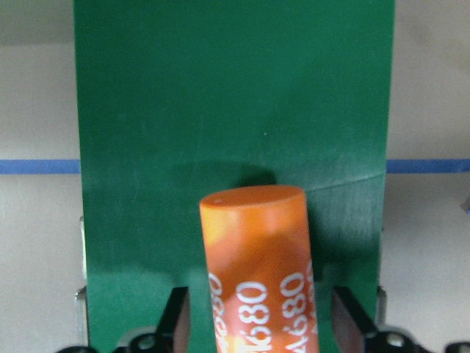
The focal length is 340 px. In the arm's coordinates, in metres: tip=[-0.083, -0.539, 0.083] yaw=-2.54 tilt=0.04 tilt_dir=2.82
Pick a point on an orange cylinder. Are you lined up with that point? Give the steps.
Orange cylinder: pixel (255, 226)
Spot straight below the gripper: (263, 300)
Error right in the picture ≈ -0.006 m
Error up in the picture ≈ 0.044 m
Picture right, in the arm's axes = (cos(yaw), sin(yaw)) = (cos(-2.54), sin(-2.54)) = (-0.824, -0.566)
Picture up, in the arm's axes = (-sin(yaw), cos(yaw)) = (0.566, -0.824)
Move = error right * picture right + error up * picture up = -0.006 * (-0.824, -0.566) + 0.044 * (0.566, -0.824) = (0.030, -0.033) m
Target = tip + move = (-0.083, -0.539) + (0.030, -0.033) = (-0.053, -0.572) m
Distance to move = sqrt(0.030^2 + (-0.033)^2) = 0.045 m
Lined up (within 0.02 m)? 0.045 >= 0.02, so no
